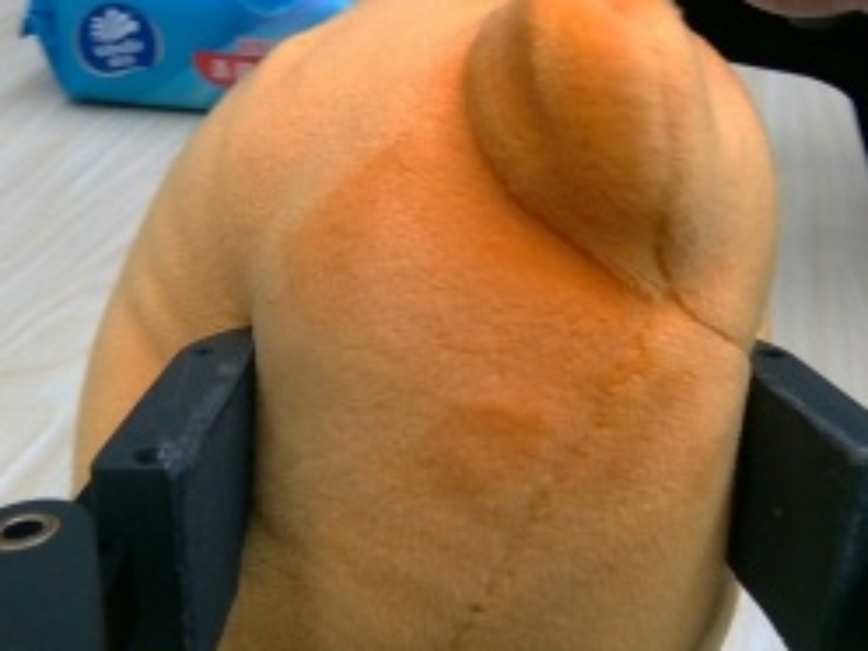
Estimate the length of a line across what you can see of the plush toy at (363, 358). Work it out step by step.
True size ≈ 8.1 cm
Endpoints: (96, 358), (747, 358)
Size in pixels = 747 - 96 = 651 px
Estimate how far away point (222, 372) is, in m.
0.082
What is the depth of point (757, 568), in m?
0.081
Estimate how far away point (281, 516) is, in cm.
8.1
